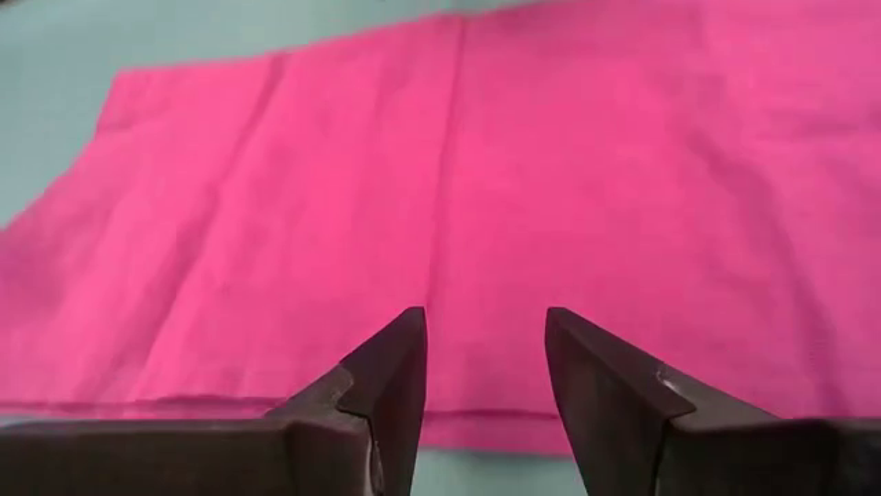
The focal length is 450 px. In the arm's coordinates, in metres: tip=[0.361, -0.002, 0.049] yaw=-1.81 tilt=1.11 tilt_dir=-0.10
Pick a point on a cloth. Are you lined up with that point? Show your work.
Cloth: at (485, 331)
Going straight down, the gripper lands at: (509, 394)
Offset right in the image ≈ -0.005 m
Offset up in the image ≈ 0.022 m
Image right, in the arm's axes = (cos(yaw), sin(yaw)) = (cos(-1.81), sin(-1.81)) = (-0.237, -0.972)
Image up, in the arm's axes = (-sin(yaw), cos(yaw)) = (0.972, -0.237)
Move = offset right · image right + offset up · image up = -0.005 · (-0.237, -0.972) + 0.022 · (0.972, -0.237) = (0.023, 0.000) m
Target = tip + move = (0.361, -0.002) + (0.023, 0.000) = (0.384, -0.002) m
Distance to move = √(0.023² + 0.000²) = 0.023 m
Lined up (within 0.02 m)? 0.023 ≥ 0.02, so no
